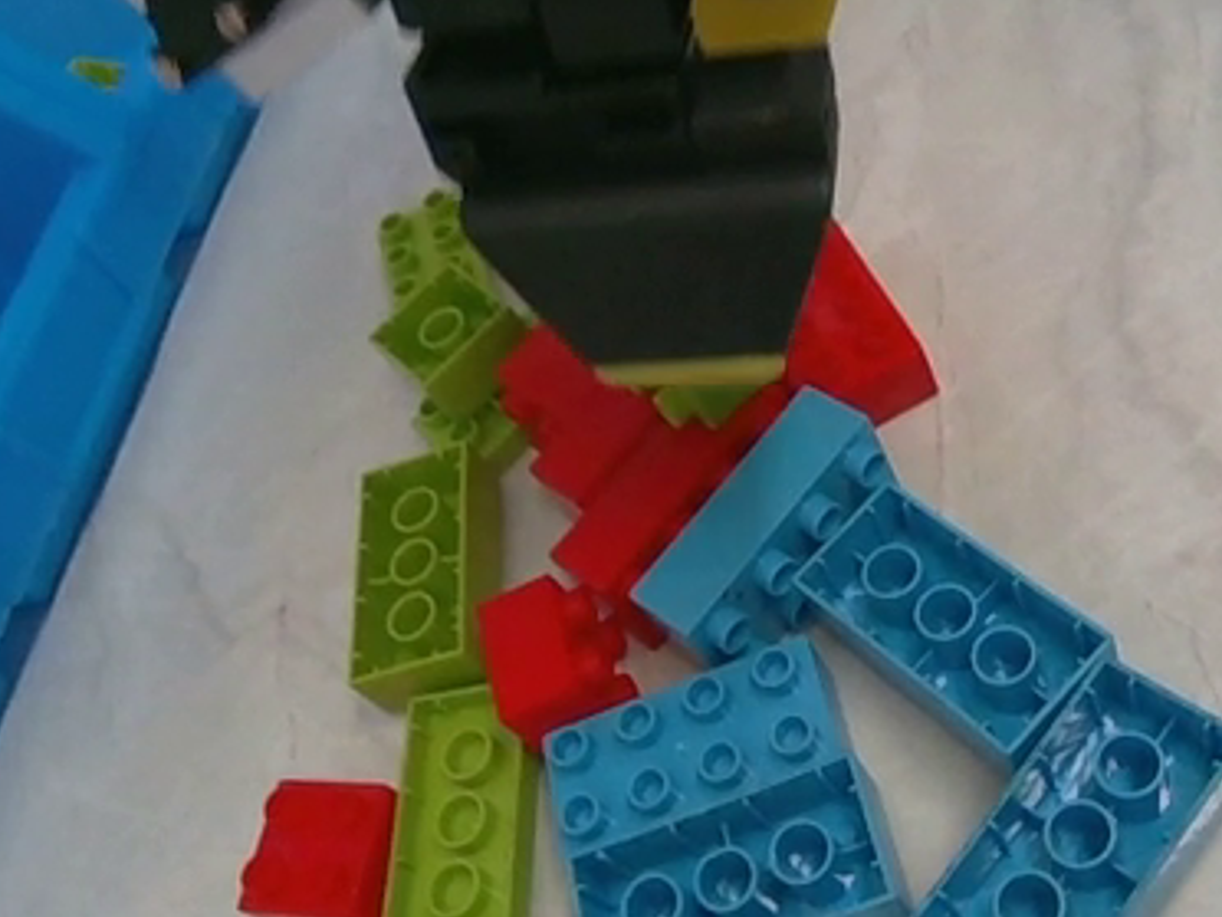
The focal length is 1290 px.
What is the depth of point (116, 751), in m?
0.352
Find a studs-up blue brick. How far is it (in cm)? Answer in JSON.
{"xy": [717, 589], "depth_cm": 27.6}
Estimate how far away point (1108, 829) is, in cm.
23.7
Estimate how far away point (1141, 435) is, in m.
0.297
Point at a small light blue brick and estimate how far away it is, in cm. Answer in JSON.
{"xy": [661, 757], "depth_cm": 27.3}
